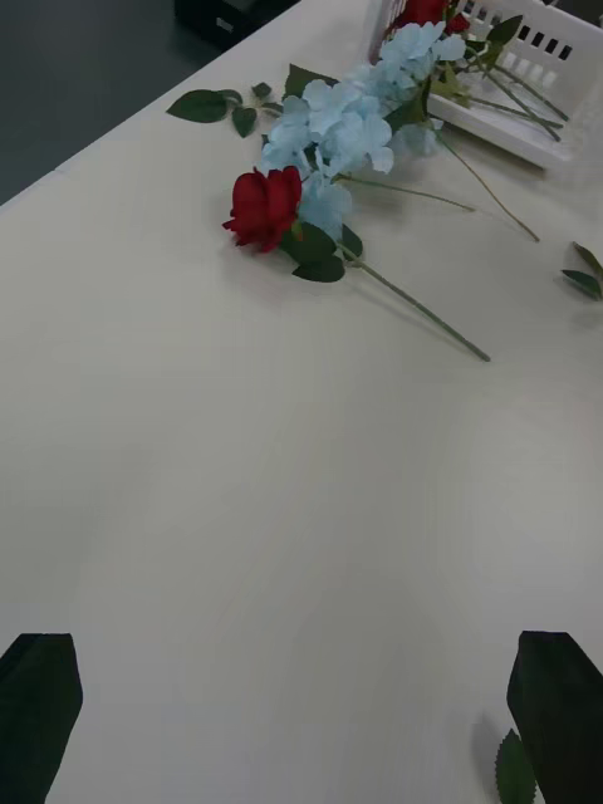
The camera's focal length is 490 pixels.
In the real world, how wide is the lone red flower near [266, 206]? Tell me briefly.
I'd say 2.4 inches.

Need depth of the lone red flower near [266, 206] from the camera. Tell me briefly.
Its depth is about 18.3 inches.

